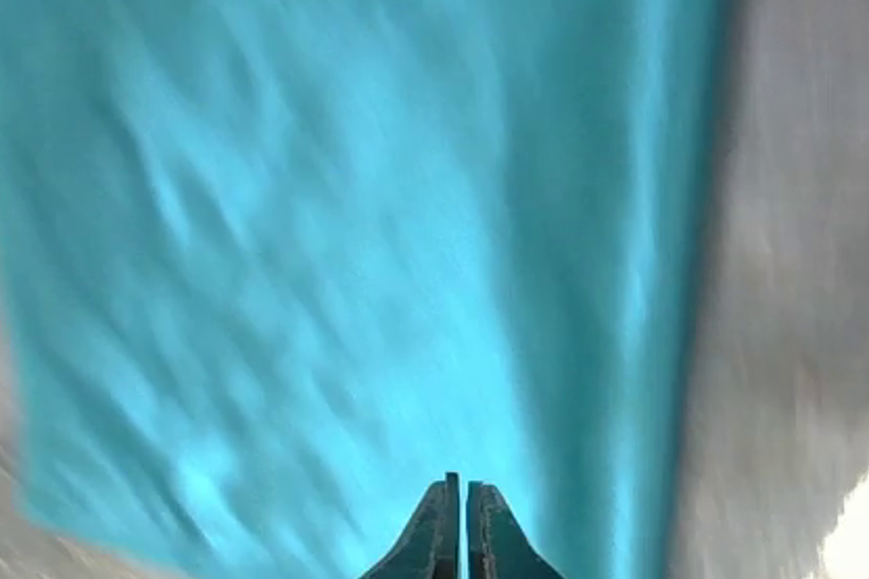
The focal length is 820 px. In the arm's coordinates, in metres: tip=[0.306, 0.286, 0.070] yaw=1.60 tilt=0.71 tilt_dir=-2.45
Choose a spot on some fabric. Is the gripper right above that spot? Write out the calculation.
Fabric: at (341, 157)
Spot straight below the gripper: (575, 406)
Error right in the image ≈ -0.062 m
Error up in the image ≈ 0.057 m
Image right, in the arm's axes = (cos(yaw), sin(yaw)) = (cos(1.60), sin(1.60)) = (-0.029, 1.000)
Image up, in the arm's axes = (-sin(yaw), cos(yaw)) = (-1.000, -0.029)
Move = error right · image right + error up · image up = -0.062 · (-0.029, 1.000) + 0.057 · (-1.000, -0.029) = (-0.055, -0.064) m
Goal = tip + move = (0.306, 0.286) + (-0.055, -0.064) = (0.251, 0.222) m
Length of the move = √((-0.055)² + (-0.064)²) = 0.084 m
Lined up (within 0.02 m)? 0.084 ≥ 0.02, so no
